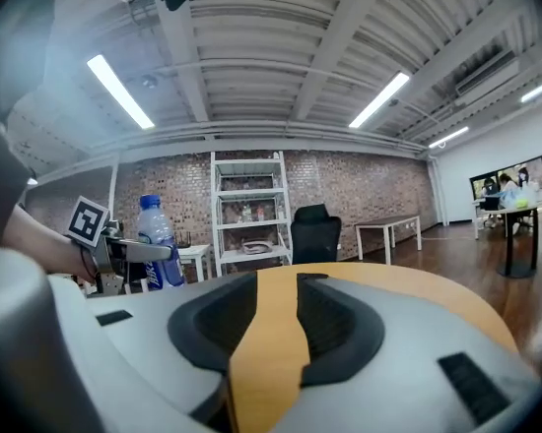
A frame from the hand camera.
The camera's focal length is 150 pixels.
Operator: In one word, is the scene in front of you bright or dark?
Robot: Bright
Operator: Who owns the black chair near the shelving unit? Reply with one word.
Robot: Unknown
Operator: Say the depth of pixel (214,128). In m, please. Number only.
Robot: 2.12
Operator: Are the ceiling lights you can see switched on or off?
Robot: The ceiling lights are switched on.
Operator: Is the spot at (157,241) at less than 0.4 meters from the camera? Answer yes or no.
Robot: yes
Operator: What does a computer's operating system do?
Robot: It manages the computer's hardware and lets other programs run on it.
